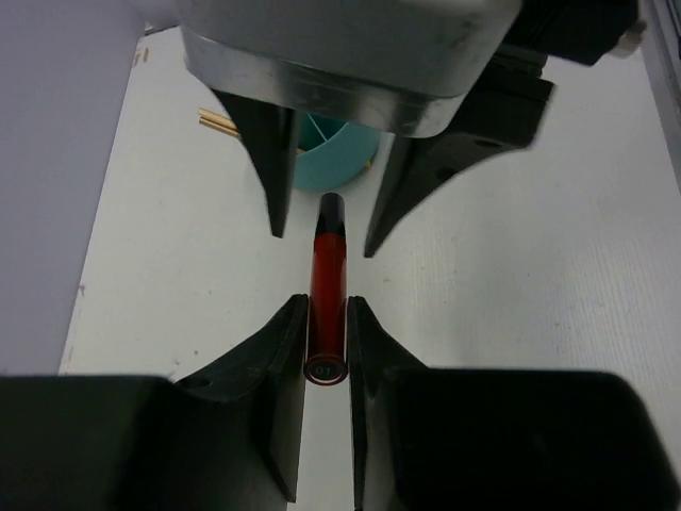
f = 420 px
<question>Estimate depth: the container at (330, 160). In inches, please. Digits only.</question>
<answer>16.2</answer>
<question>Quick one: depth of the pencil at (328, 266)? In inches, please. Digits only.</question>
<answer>5.9</answer>
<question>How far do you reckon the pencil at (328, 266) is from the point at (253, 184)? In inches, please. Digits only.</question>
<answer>15.6</answer>
